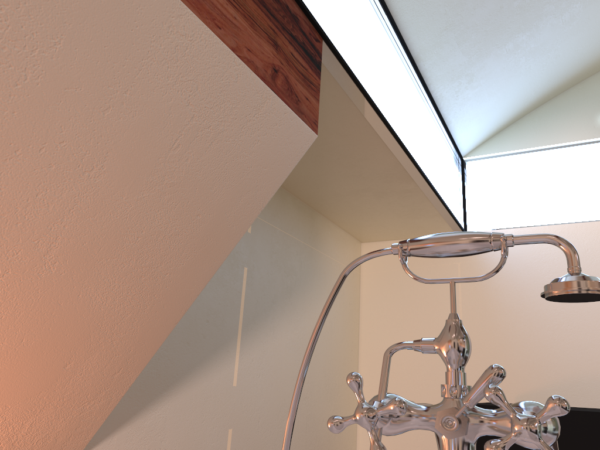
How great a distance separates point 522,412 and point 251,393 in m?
2.17

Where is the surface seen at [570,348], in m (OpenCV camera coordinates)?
(1.68, 0.64, 3.23)

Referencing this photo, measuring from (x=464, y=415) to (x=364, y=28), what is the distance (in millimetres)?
2051

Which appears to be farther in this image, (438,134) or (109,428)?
(438,134)

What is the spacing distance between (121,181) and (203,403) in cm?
134

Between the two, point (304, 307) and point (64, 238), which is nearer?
point (64, 238)

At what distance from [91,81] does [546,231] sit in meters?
3.24

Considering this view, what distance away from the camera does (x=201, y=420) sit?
222 centimetres

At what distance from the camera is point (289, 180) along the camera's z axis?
9.57ft

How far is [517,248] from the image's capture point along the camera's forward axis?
3547 mm

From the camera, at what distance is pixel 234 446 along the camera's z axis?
7.92ft

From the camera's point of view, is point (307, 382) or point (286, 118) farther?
point (307, 382)

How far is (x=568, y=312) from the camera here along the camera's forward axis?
10.8 ft

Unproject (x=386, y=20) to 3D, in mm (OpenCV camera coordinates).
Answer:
(416, -1086, 2499)

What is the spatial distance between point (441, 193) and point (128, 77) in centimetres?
260

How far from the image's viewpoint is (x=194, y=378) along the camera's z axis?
2197 mm

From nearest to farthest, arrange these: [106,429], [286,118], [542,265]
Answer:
[286,118] → [106,429] → [542,265]

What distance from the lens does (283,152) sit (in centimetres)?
152

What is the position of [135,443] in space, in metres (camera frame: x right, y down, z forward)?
(-0.60, 0.72, 1.89)

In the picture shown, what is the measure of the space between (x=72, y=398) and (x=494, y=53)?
288cm

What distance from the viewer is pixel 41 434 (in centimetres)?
148

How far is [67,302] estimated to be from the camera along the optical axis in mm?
1266

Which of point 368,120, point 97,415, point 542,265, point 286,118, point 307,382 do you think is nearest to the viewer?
point 286,118
